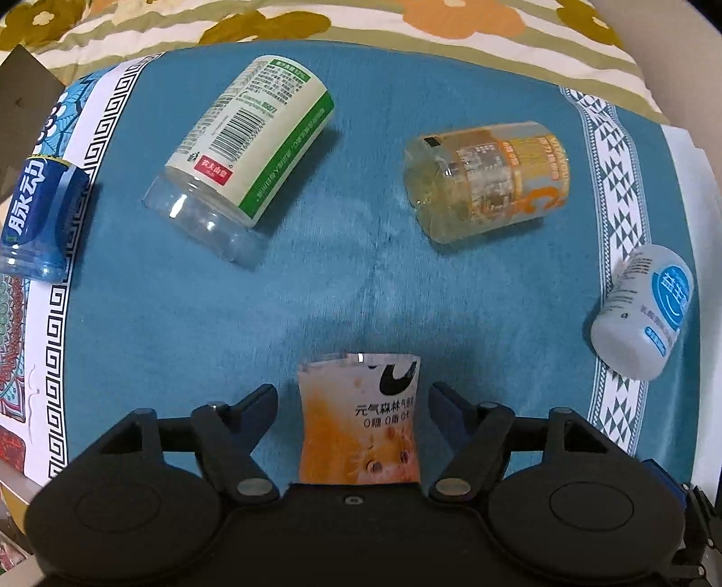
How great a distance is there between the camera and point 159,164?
0.636ft

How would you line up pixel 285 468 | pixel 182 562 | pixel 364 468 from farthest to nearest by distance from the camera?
pixel 285 468 → pixel 364 468 → pixel 182 562

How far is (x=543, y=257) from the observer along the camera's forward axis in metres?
0.195

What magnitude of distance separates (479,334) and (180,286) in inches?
7.29

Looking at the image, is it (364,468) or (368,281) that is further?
(368,281)

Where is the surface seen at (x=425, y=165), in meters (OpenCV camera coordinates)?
(0.035, -0.072, 0.150)

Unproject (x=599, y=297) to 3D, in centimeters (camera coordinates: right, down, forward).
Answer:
(17.6, -1.2, 19.5)

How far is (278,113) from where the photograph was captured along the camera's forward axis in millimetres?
140

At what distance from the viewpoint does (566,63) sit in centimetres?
39.2

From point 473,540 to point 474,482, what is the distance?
0.055ft

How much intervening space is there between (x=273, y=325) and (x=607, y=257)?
0.241 meters

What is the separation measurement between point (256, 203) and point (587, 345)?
22.7cm

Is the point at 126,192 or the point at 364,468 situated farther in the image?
the point at 126,192

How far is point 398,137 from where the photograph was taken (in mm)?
198

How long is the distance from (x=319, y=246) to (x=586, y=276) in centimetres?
18.4

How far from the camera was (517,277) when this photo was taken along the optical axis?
19.4 cm

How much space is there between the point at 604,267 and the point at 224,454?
259 mm

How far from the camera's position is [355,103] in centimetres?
19.9

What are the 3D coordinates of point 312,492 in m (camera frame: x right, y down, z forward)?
(-0.009, 0.036, 0.061)

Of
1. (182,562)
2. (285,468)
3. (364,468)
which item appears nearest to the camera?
(182,562)

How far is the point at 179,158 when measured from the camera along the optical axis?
133mm

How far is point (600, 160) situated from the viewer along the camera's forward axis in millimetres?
203

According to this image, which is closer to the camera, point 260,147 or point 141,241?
point 260,147
